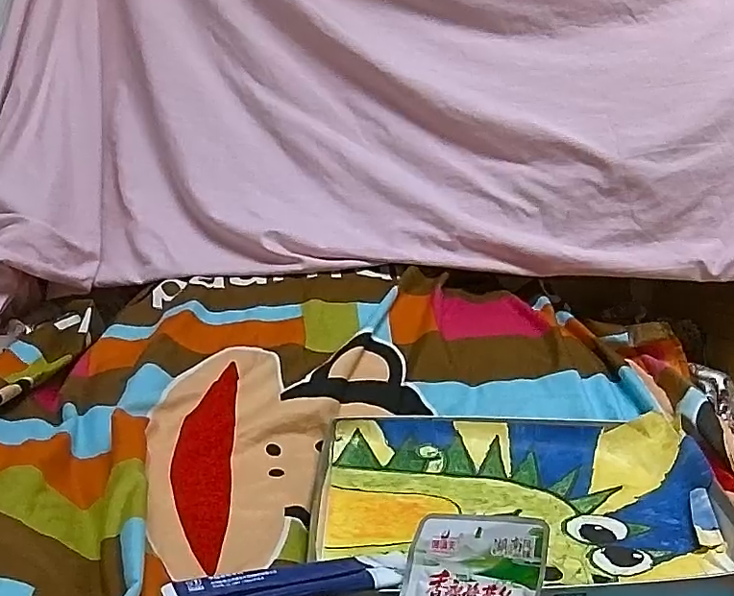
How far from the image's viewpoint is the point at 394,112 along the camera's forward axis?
0.953 metres

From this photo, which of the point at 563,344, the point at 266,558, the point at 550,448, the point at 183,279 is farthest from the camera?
the point at 183,279

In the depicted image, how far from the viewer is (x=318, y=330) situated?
2.585 ft

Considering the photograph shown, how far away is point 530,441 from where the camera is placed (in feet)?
2.237

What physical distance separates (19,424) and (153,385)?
0.461ft

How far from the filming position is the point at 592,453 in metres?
0.673

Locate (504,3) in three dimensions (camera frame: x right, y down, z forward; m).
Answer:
(0.192, -0.419, 0.925)

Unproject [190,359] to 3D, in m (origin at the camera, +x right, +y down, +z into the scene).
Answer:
(-0.184, 0.061, 0.728)

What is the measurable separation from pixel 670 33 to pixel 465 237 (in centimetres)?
41.5

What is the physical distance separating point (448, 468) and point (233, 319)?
30.5 centimetres

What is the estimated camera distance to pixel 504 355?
0.786m

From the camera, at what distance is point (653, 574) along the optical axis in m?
0.497

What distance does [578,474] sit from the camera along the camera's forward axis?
0.651 m

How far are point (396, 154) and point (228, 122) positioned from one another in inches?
9.79

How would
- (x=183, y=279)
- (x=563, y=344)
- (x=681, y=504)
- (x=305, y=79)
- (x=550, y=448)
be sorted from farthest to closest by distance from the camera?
(x=305, y=79)
(x=183, y=279)
(x=563, y=344)
(x=550, y=448)
(x=681, y=504)

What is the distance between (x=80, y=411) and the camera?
65.3 cm

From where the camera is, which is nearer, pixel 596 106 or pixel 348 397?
pixel 348 397

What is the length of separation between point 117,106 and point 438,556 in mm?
874

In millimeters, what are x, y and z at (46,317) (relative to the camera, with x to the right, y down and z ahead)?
(-432, 12, 900)

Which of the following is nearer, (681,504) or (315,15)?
(681,504)

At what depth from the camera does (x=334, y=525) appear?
57.1cm

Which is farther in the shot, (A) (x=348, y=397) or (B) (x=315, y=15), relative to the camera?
(B) (x=315, y=15)

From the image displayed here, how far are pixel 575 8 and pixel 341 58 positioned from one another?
332mm
